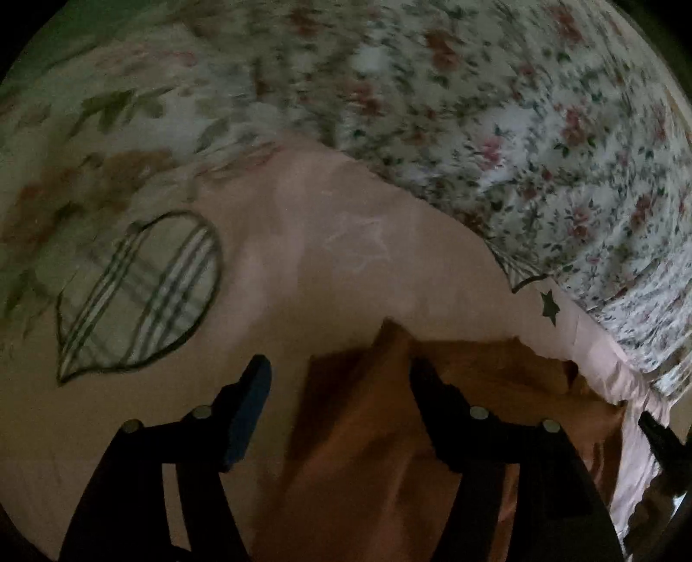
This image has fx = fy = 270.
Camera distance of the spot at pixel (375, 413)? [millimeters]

That's 158 millimeters.

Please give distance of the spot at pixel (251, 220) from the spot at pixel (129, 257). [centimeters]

The distance is about 12 centimeters.

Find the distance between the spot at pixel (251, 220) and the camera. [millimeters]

Approximately 213 millimeters.

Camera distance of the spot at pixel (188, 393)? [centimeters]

I'd say 15 centimeters.

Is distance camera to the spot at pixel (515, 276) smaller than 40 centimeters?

Yes.

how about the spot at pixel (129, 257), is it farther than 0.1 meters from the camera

Yes.

